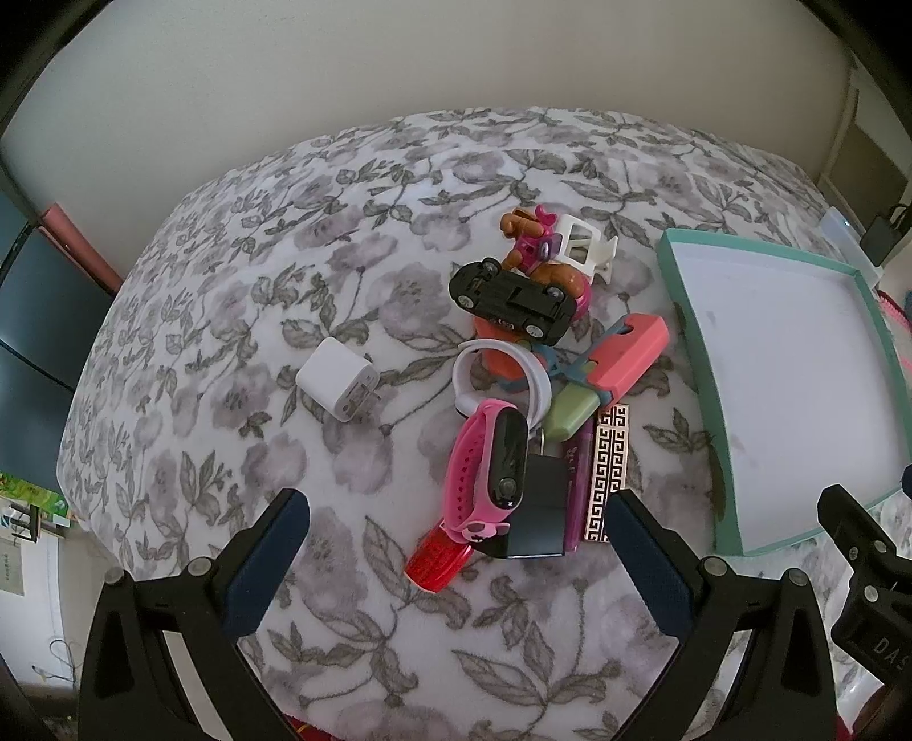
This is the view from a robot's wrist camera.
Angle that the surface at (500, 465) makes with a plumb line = 67 degrees
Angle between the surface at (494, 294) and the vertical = 88 degrees
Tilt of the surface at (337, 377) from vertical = 87 degrees
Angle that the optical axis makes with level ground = 62 degrees
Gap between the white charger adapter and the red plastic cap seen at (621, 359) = 130 millimetres
